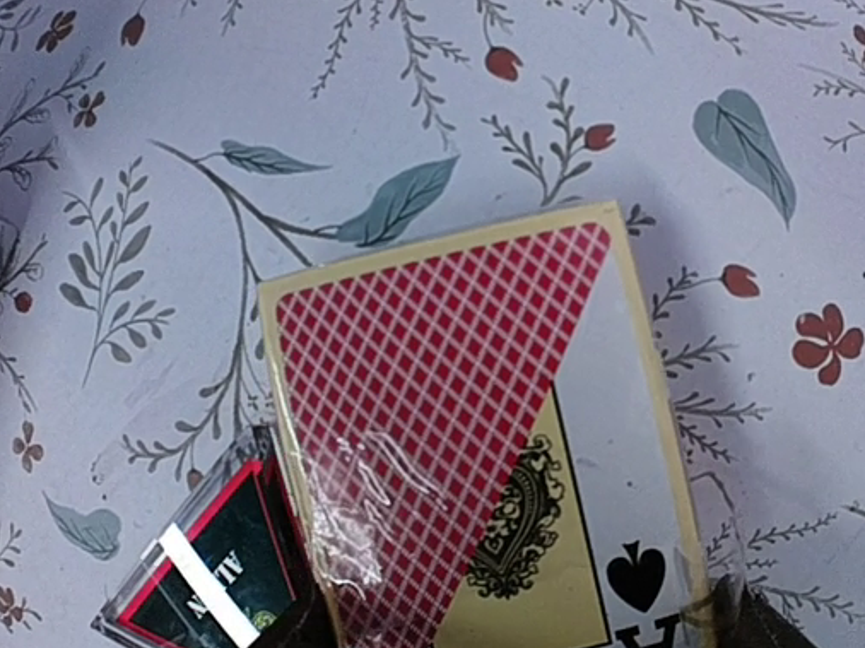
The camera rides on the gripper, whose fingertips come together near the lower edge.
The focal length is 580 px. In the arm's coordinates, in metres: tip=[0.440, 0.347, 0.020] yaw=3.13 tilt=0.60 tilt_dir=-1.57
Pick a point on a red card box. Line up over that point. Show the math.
Red card box: pixel (482, 428)
Spot straight below the gripper: (527, 620)
Offset right in the picture ≈ -0.006 m
Offset up in the picture ≈ 0.035 m
Picture right, in the arm's axes = (cos(yaw), sin(yaw)) = (cos(3.13), sin(3.13)) = (-1.000, 0.012)
Picture up, in the arm's axes = (-sin(yaw), cos(yaw)) = (-0.012, -1.000)
Move = offset right * picture right + offset up * picture up = -0.006 * (-1.000, 0.012) + 0.035 * (-0.012, -1.000) = (0.006, -0.035) m
Goal = tip + move = (0.440, 0.347) + (0.006, -0.035) = (0.446, 0.312) m
Distance to move = sqrt(0.006^2 + (-0.035)^2) = 0.036 m
Lined up before moving (within 0.02 m)? 0.036 >= 0.02, so no
